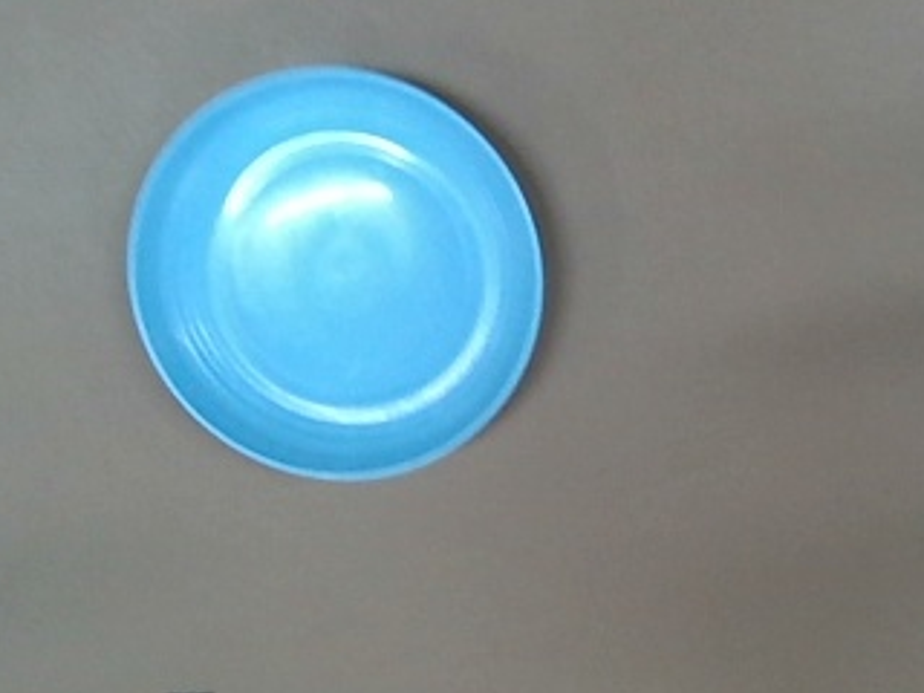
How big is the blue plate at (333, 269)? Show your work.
Physical size ≈ 20.1 cm
Edges: (218, 96), (453, 449)
Apparent size = sqrt((453 - 218)^2 + (449 - 96)^2) = 424 px
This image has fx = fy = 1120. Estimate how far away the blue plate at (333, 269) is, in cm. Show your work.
Distance = focal length * physical size / apparent size = 1120 * 20.1 / 424 = 53.1 cm
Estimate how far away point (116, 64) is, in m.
0.542
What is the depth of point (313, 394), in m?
0.569
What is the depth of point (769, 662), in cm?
60.5
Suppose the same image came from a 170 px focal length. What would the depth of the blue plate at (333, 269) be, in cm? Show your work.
Distance = focal length * physical size / apparent size = 170 * 20.1 / 424 = 8.1 cm
